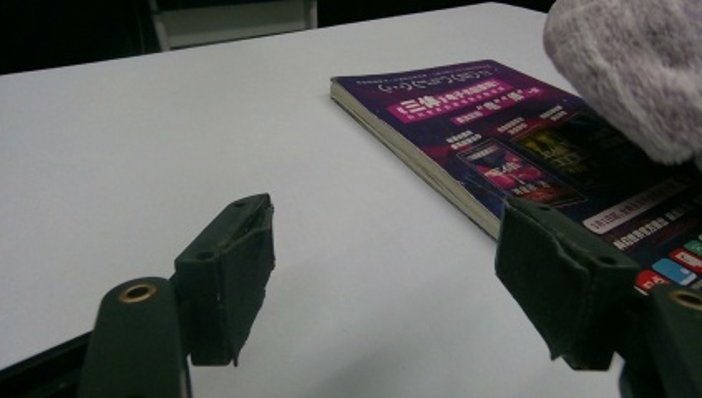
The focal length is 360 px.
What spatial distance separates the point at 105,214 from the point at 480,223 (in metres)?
0.194

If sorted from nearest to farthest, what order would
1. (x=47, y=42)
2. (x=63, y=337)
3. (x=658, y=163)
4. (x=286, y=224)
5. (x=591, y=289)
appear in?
(x=591, y=289) → (x=63, y=337) → (x=286, y=224) → (x=658, y=163) → (x=47, y=42)

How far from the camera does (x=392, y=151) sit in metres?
0.240

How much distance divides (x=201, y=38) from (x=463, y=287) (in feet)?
5.886

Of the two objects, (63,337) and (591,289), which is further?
(63,337)

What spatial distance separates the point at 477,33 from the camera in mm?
466

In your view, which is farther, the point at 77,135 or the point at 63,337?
the point at 77,135

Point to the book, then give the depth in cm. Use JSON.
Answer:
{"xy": [498, 140], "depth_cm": 24.2}

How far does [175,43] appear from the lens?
156.5 centimetres

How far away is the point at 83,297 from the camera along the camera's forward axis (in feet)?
0.480

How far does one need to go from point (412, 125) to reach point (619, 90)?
0.126m

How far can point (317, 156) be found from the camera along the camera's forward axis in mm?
232

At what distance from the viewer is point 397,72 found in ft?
1.152

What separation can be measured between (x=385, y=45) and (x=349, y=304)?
34.3cm

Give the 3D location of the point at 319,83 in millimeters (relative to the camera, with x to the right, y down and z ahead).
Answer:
(-28, -103, 321)

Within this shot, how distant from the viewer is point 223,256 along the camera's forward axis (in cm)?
6.9

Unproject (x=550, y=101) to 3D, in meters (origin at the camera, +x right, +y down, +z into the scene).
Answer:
(0.161, -0.079, 0.291)

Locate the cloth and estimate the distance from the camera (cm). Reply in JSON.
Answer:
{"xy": [638, 75], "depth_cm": 13.9}

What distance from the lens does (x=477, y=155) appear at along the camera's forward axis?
22.6 cm
